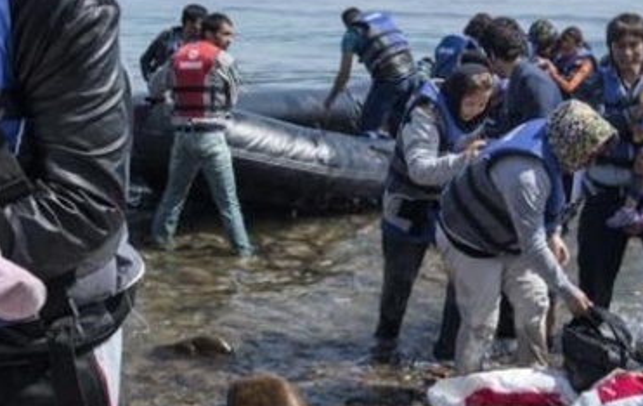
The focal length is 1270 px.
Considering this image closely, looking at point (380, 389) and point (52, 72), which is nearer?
point (52, 72)

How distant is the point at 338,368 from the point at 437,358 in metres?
0.58

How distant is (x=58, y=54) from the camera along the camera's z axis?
2.07 metres

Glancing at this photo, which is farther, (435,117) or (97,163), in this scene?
(435,117)

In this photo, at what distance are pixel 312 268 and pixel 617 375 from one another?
4134 millimetres

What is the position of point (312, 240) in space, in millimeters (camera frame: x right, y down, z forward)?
(-73, 308, 10532)

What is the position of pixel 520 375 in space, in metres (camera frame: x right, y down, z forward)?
(0.98, 0.85, 6.36)

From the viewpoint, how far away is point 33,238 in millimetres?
2107

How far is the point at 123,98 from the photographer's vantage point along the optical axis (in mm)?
2202

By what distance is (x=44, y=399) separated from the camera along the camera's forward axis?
7.47 feet

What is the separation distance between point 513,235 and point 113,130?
4.21m

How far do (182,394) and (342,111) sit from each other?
7061 millimetres

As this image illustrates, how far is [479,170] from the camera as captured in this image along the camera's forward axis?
614cm

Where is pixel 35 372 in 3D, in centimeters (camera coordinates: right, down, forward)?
(-52, 31, 228)

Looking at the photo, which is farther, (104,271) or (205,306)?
(205,306)

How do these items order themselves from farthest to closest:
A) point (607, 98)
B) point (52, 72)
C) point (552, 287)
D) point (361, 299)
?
point (361, 299), point (607, 98), point (552, 287), point (52, 72)

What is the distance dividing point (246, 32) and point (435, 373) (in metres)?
25.3

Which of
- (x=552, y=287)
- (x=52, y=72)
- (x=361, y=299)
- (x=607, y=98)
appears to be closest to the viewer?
(x=52, y=72)

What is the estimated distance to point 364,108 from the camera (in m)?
12.1

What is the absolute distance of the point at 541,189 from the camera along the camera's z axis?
19.2ft

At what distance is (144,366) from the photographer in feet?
23.6

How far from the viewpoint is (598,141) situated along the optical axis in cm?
563

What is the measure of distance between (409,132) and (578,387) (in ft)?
5.29
